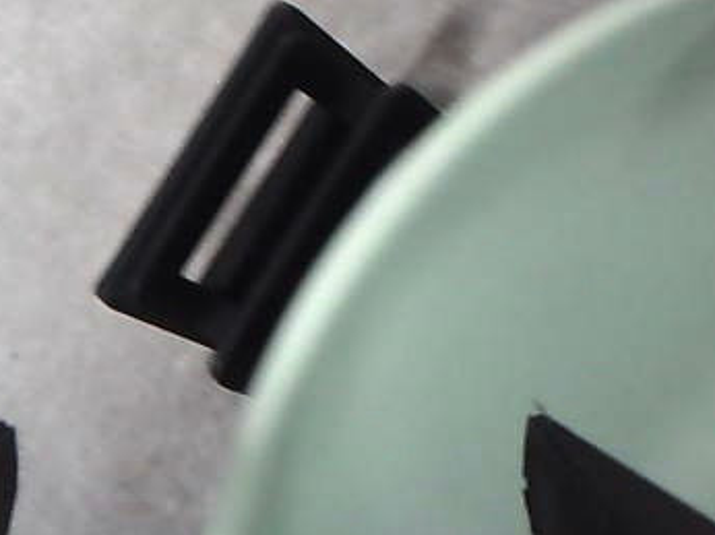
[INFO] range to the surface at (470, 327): 15.3 cm
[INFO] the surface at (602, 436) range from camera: 18.2 cm
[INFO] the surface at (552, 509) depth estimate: 11.3 cm
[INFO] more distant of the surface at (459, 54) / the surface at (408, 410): the surface at (459, 54)
